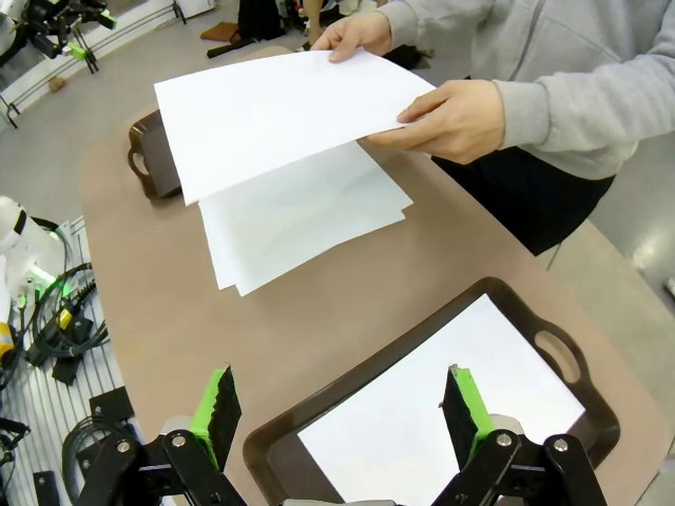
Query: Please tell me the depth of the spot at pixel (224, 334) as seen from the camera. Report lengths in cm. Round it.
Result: 50cm
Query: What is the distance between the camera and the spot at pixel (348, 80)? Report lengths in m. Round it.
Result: 0.41m
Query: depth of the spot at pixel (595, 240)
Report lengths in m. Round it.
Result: 1.51m
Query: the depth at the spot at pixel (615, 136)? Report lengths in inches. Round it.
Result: 13in
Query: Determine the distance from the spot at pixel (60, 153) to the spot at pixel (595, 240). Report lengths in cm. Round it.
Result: 355cm
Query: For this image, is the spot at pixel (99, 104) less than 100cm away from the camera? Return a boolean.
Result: false
